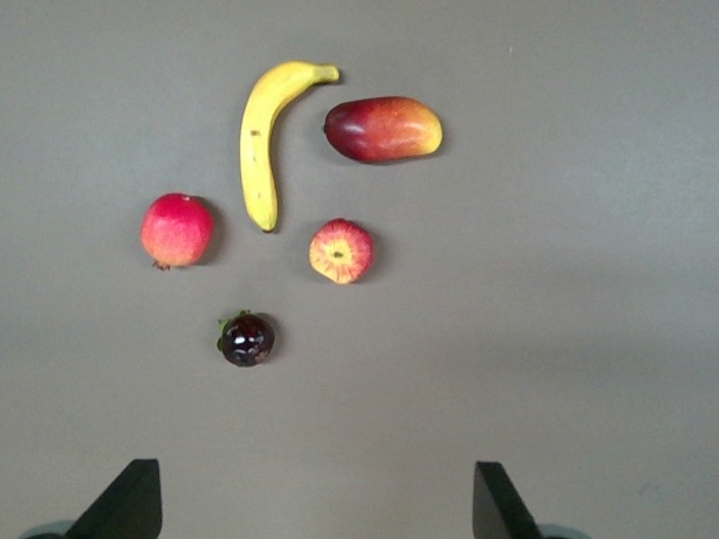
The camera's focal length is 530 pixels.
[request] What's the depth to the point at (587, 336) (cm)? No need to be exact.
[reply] Roughly 61 centimetres.
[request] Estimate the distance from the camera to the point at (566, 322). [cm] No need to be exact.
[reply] The point at (566, 322) sits about 61 centimetres away.
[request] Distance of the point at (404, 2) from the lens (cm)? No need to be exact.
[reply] 58 centimetres or so.
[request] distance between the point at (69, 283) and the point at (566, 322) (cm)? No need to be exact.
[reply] ~59 centimetres
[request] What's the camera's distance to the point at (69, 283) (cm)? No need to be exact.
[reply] Somewhere near 63 centimetres.
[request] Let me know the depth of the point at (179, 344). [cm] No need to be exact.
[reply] Its depth is about 64 centimetres.
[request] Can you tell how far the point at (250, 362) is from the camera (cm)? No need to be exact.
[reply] Depth: 59 centimetres.
